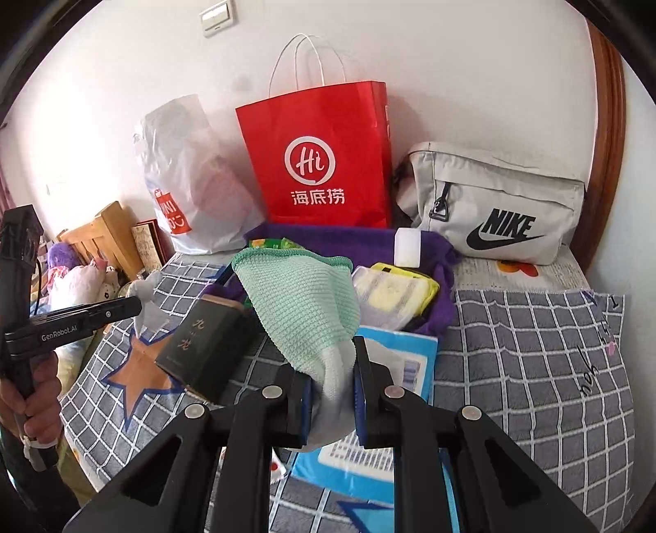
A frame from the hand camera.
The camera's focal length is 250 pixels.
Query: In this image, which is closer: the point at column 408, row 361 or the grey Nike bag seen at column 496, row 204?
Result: I'd say the point at column 408, row 361.
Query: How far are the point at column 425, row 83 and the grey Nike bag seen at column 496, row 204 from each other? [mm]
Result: I get 249 millimeters.
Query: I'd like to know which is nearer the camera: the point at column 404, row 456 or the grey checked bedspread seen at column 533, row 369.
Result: The point at column 404, row 456 is in front.
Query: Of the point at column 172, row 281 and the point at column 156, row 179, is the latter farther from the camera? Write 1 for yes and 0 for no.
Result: 0
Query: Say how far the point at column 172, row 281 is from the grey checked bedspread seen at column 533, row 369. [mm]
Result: Around 625 millimeters.
